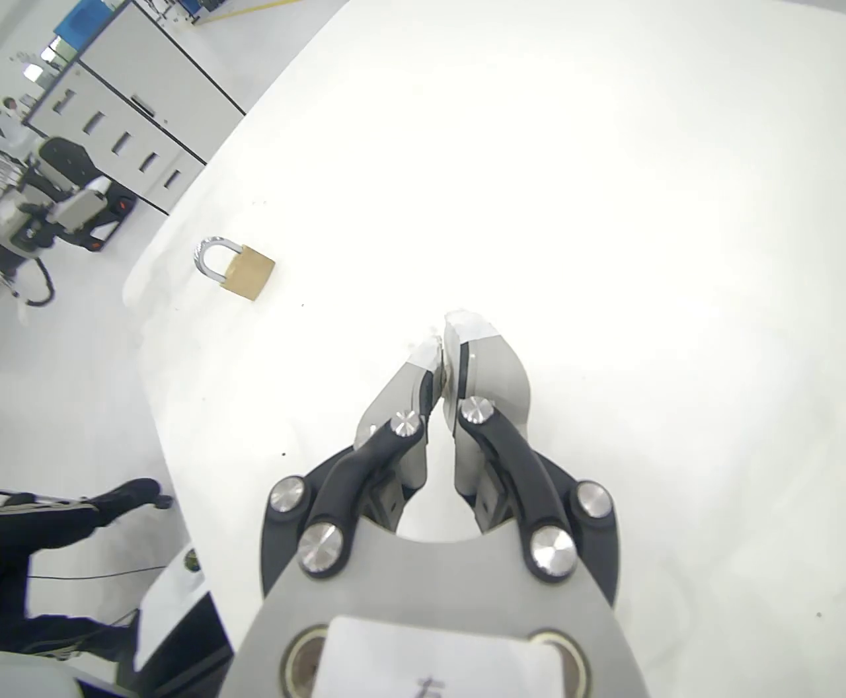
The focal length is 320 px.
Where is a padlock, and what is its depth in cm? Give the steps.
Pixel: (248, 272)
Edges: (220, 285), (241, 245)
Size in pixels = sqrt((241 - 220)^2 + (285 - 245)^2) = 45 px
Real size ≈ 4.1 cm
Distance from the camera = focal length * real size / size in pixels = 320 * 4.1 / 45 = 29.2 cm
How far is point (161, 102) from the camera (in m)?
1.267
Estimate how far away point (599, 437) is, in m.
0.147
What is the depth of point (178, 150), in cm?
140.4
